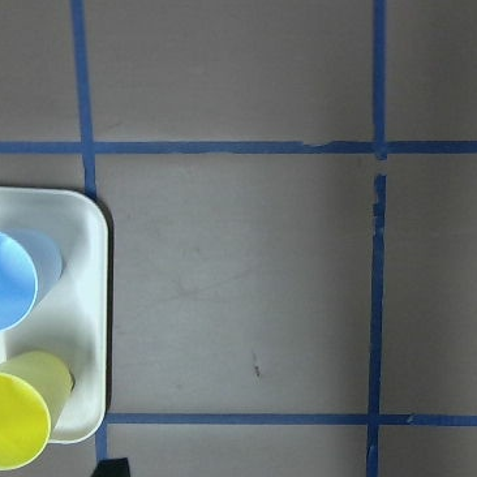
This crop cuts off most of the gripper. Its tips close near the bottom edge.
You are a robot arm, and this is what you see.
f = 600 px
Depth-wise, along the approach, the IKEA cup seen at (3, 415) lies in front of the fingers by thirty-two centimetres.
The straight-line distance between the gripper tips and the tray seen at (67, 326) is forty centimetres.
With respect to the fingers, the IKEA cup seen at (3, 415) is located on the left.
